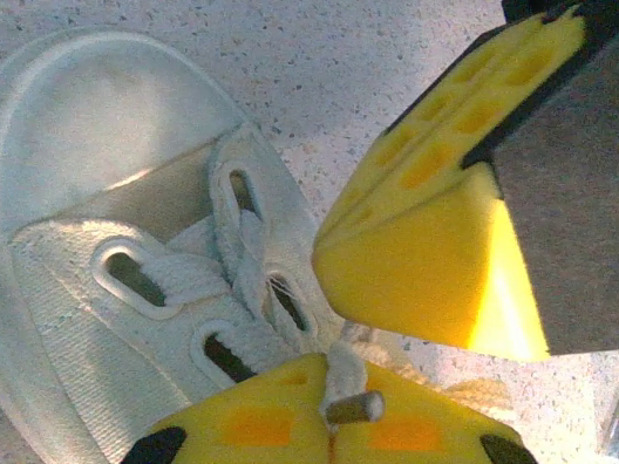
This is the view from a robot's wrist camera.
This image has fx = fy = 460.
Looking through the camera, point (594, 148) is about 2.3 inches away.
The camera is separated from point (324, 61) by 8.9 inches.
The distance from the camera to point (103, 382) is 4.2 inches.
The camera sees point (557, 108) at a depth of 2.3 inches.
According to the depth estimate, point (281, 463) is 2.3 inches from the camera.
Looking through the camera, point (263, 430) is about 2.9 inches away.
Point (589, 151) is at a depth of 2.4 inches.
